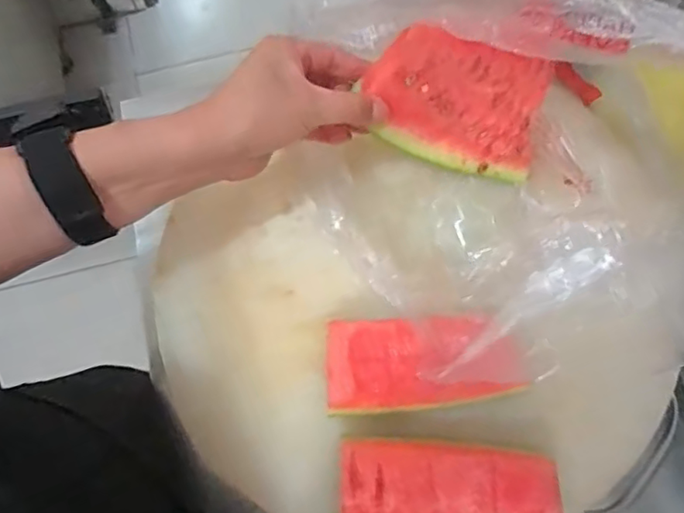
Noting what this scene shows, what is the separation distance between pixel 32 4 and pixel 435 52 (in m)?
1.53

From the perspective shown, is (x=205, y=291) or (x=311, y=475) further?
(x=205, y=291)

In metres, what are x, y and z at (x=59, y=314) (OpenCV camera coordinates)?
(-0.268, 0.055, 0.566)

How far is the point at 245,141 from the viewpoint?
1.090 feet

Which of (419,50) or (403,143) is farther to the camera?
(403,143)

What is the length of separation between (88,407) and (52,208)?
17.1 centimetres

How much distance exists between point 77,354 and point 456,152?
40.8 cm

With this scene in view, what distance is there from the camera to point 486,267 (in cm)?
38.0

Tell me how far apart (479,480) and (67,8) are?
1.65m

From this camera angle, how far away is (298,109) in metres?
0.34

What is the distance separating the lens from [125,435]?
411mm

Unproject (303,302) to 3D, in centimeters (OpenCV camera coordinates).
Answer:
(-2.7, 3.3, 42.0)

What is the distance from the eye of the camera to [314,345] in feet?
1.34

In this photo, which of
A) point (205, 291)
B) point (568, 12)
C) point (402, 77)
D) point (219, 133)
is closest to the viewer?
point (568, 12)

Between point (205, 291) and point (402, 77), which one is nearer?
point (402, 77)

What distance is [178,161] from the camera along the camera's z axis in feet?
1.07

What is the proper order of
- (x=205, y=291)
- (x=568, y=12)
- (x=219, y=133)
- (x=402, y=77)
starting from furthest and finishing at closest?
(x=205, y=291), (x=402, y=77), (x=219, y=133), (x=568, y=12)

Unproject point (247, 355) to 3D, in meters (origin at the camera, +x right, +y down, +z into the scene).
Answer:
(-0.064, 0.068, 0.405)

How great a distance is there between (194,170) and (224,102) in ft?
0.14

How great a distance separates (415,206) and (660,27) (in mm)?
210

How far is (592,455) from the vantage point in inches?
14.92

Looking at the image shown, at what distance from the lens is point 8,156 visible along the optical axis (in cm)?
30.9

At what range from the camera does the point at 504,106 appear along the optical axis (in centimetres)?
38.1
